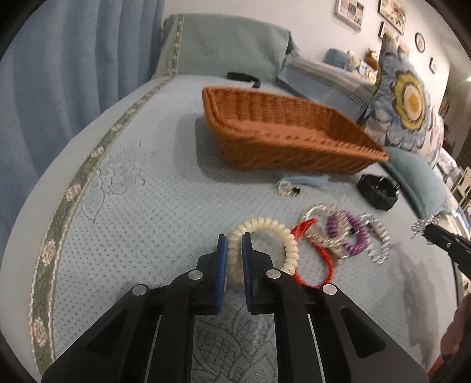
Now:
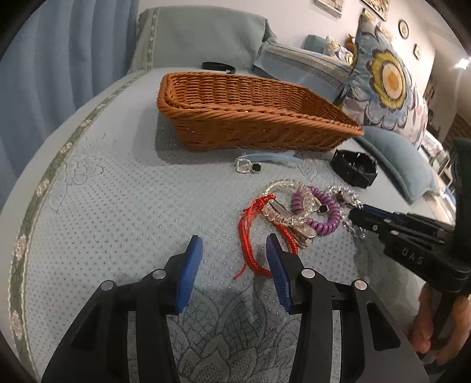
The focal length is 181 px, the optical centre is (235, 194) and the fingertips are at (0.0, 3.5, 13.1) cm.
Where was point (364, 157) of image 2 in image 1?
[387, 181]
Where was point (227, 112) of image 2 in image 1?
[276, 139]
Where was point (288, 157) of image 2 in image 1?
[324, 182]
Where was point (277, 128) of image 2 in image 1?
[316, 155]
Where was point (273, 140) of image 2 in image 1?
[309, 164]
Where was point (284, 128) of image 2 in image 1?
[322, 155]
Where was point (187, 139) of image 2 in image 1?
[233, 158]
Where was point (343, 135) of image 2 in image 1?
[370, 161]
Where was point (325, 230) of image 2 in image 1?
[355, 251]
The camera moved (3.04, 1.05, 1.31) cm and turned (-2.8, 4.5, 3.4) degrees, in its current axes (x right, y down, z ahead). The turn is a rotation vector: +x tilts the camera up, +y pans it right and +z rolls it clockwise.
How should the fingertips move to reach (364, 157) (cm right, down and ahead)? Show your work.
Same point in image 1: (387, 181)
Lens distortion: too large to triangulate
Depth: about 21.8 cm
Right of the camera: about 19.5 cm
Down from the camera: about -5.6 cm
Offset = (right, down, depth) - fingertips = (19.5, -5.6, 21.8) - (0.0, 3.5, 13.1) = (19.5, -9.1, 8.7) cm
Would the fingertips close on that exact spot? no
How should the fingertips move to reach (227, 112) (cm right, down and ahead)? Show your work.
Same point in image 1: (276, 139)
Lens distortion: too large to triangulate
Depth: about 14.5 cm
Right of the camera: about -0.7 cm
Down from the camera: about -7.1 cm
Offset = (right, down, depth) - fingertips = (-0.7, -7.1, 14.5) - (0.0, 3.5, 13.1) = (-0.7, -10.6, 1.4) cm
Would the fingertips close on that exact spot? no
